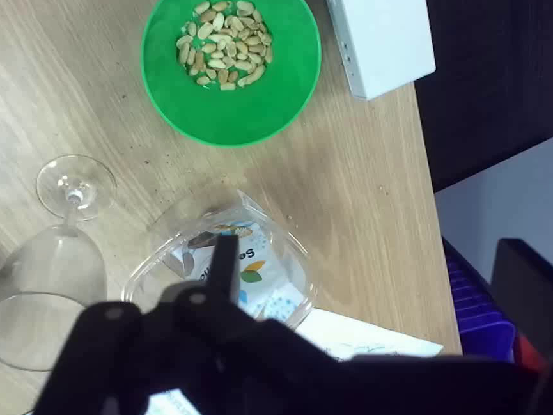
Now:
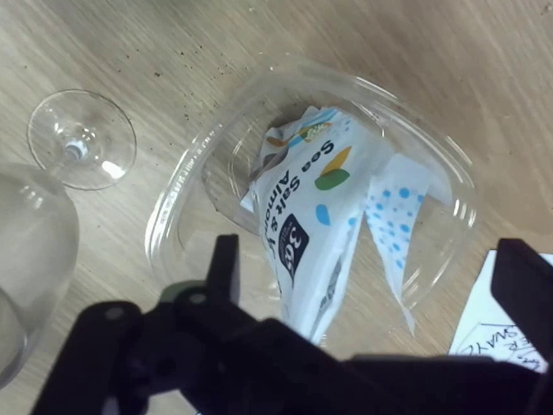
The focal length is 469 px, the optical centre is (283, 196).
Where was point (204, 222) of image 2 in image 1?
[141, 256]
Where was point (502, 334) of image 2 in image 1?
hidden
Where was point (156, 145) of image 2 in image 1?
[128, 203]
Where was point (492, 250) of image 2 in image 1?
[315, 308]
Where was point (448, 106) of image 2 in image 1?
[314, 223]
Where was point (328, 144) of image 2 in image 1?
[251, 251]
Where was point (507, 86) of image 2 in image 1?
[348, 221]
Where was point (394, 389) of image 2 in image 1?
on the gripper
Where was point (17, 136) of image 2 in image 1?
[29, 173]
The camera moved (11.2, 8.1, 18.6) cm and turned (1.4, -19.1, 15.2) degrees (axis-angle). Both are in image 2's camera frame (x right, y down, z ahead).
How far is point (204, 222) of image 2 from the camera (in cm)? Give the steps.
In image 1: (141, 256)
Lens distortion: small
Corrected for the turn = (141, 256) rotated by (-1.4, 19.1, -15.2) degrees = (321, 279)
Shift in x = 321 - 204 = 117 px
Pixels from centre = 321 - 283 = 38 px
Depth = (focal length * move right - pixels from centre * move ahead) / shift = (469 * 11.2 - 38 * 18.6) / 117 = (5252.8 - 706.8) / 117 = 4546 / 117 = 38.9 cm
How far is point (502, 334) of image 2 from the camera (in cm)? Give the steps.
In image 1: hidden, so can't triangulate
Estimated depth: about 46.0 cm
